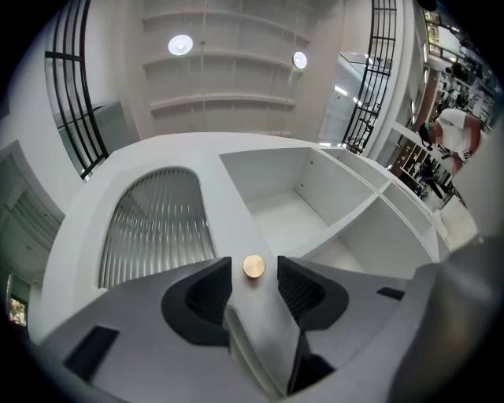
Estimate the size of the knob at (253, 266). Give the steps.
Physical size ≈ 2.2 cm
Edges: (253, 254), (253, 279)
Size in the image = 279 - 254 = 25 px
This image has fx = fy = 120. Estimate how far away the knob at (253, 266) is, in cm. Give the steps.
Distance from the camera = focal length · physical size / size in the image = 120 · 2.2 / 25 = 10.6 cm
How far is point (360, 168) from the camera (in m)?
0.498
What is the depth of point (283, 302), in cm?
9.3
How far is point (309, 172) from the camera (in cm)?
50.9
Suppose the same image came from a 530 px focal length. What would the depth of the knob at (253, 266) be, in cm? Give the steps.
Distance from the camera = focal length · physical size / size in the image = 530 · 2.2 / 25 = 46.6 cm
